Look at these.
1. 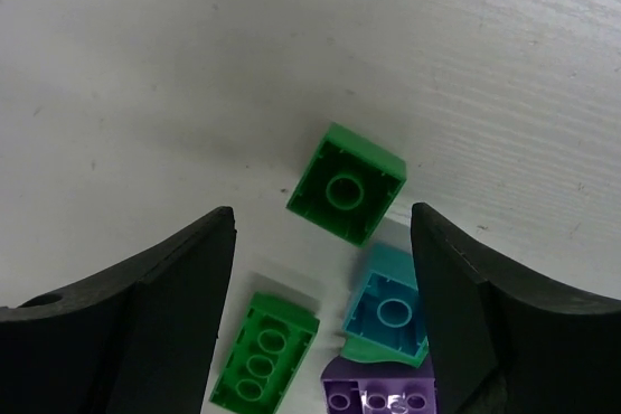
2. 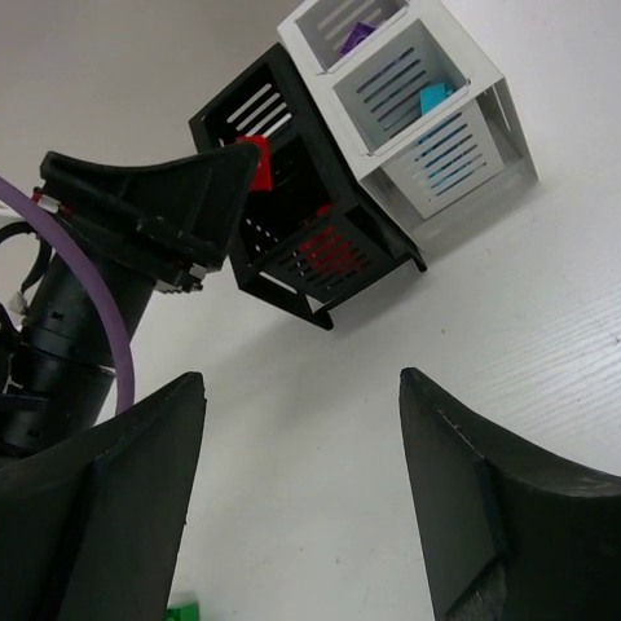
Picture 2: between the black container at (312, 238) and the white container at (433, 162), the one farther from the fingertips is the white container.
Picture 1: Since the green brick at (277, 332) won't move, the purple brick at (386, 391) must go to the left in the image to meet it.
